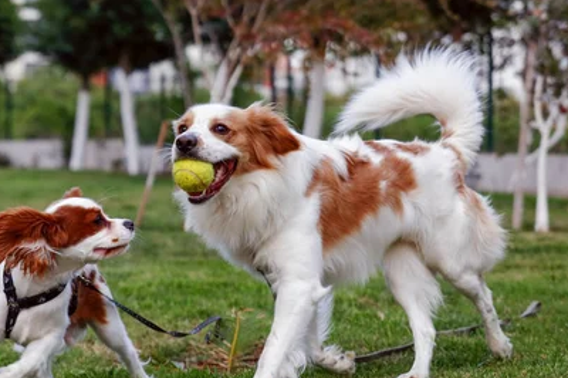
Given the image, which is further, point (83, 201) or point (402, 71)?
point (402, 71)

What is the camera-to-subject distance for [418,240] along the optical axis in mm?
5163

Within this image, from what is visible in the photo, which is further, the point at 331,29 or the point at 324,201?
the point at 331,29

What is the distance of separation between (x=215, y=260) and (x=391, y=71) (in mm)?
4040

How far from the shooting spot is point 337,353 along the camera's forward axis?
503 centimetres

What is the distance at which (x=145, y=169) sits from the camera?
2422 cm

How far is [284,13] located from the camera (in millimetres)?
12561

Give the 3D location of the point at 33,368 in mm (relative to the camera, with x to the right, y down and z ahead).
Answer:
(-1003, 719, 4237)

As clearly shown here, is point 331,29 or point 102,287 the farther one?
point 331,29

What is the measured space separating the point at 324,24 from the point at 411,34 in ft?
5.23

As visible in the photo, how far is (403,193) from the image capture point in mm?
5057

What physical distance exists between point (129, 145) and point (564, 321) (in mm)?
18377

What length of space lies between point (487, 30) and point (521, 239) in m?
5.00

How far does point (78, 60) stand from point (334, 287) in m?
19.3

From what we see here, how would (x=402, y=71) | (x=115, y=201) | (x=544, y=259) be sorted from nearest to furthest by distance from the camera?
(x=402, y=71) → (x=544, y=259) → (x=115, y=201)

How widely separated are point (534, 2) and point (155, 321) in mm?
6385

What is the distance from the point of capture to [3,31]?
26.4m

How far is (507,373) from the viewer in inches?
190

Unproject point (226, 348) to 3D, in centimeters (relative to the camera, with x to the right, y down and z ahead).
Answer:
(-30, 84, 557)

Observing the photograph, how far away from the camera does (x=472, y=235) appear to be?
207 inches

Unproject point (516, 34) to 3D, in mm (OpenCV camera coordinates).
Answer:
(2671, -1774, 12340)

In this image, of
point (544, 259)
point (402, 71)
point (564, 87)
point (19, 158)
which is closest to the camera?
point (402, 71)

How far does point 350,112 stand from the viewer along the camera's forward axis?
5468 mm
